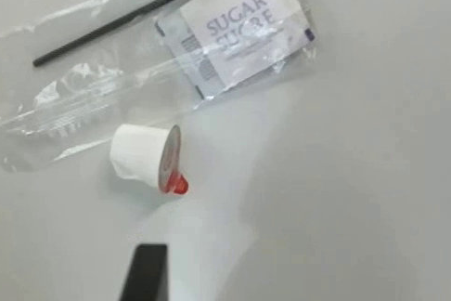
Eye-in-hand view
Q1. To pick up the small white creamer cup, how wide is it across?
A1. About 3.5 cm

